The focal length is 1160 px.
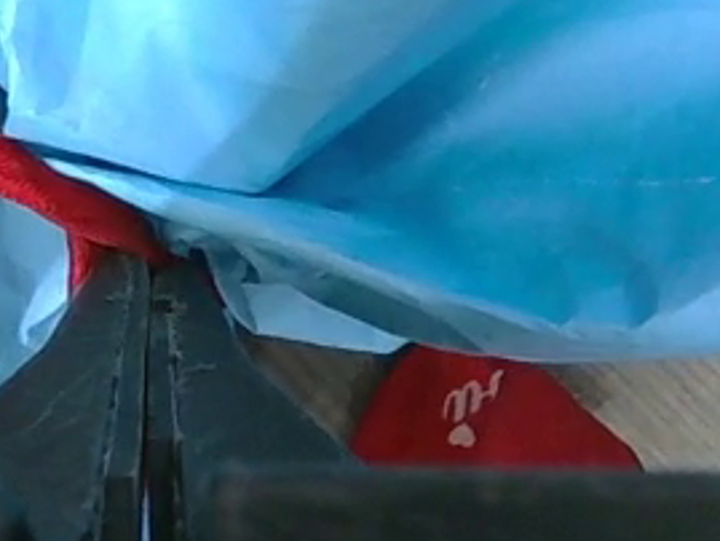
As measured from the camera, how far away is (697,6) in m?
0.132

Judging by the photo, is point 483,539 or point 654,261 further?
point 654,261

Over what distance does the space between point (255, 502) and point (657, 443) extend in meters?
0.165

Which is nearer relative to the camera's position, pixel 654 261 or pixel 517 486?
pixel 517 486

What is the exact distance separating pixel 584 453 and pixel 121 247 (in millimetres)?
87

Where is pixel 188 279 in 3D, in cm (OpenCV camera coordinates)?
(-2.0, 0.1, 13.3)

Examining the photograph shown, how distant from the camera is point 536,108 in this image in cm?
13.6

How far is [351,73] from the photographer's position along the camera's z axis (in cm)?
11.7

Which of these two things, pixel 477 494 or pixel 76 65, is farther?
pixel 76 65

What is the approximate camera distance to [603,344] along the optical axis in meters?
0.135

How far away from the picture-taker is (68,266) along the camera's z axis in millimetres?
140

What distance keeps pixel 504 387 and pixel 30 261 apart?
80 mm

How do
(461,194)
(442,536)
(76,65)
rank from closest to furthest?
1. (442,536)
2. (76,65)
3. (461,194)

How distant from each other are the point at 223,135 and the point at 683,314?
5.4 cm

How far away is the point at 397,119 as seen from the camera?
13.6 centimetres

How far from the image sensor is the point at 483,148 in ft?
0.454

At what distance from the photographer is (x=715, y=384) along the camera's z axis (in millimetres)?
189

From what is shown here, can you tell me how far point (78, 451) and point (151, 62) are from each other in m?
0.045

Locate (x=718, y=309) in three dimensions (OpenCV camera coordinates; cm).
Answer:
(3.8, 0.4, 13.3)

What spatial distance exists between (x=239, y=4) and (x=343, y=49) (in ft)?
0.038

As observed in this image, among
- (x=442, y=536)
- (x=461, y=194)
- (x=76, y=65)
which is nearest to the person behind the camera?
(x=442, y=536)

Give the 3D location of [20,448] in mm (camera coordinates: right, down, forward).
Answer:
(-25, 13, 84)

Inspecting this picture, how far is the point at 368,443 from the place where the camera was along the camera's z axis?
192 mm
